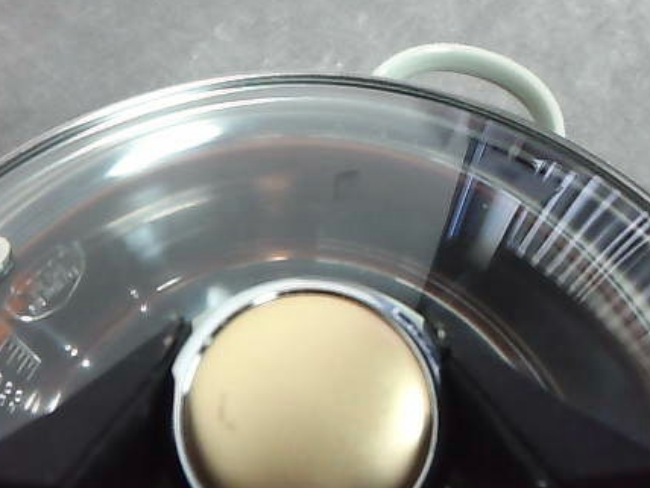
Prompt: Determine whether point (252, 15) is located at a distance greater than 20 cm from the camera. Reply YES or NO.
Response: YES

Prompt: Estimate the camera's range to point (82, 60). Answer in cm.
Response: roughly 38.4 cm

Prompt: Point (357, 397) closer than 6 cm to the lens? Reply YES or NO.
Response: NO

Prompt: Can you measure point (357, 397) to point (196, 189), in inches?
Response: roughly 3.7 in

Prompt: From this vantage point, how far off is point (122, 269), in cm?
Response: roughly 17.3 cm

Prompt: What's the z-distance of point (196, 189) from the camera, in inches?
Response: roughly 7.0 in

